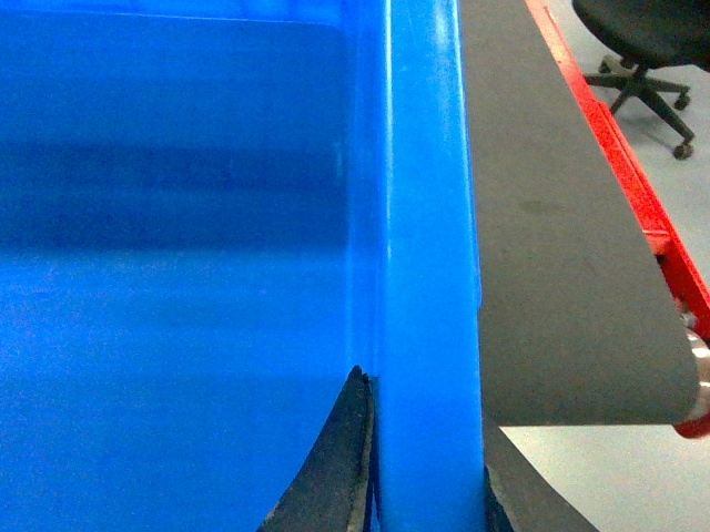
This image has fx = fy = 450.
* **measured depth of the surface at column 168, row 182 (millimeters):** 247
* **farther target (the surface at column 145, row 387, the surface at column 379, row 491):** surface at column 145, row 387
* **the surface at column 267, row 444 depth value (millimeters):** 210
* **the surface at column 223, row 329 farther than the surface at column 475, row 412 by (millimeters):** 154
* **the surface at column 348, row 295 depth (from camera) (millimeters):** 233
* **the surface at column 168, row 182 to the surface at column 267, row 444 straight line (millimeters):** 152
* **the surface at column 145, row 387 to the surface at column 348, row 295 dist (millimeters):** 109
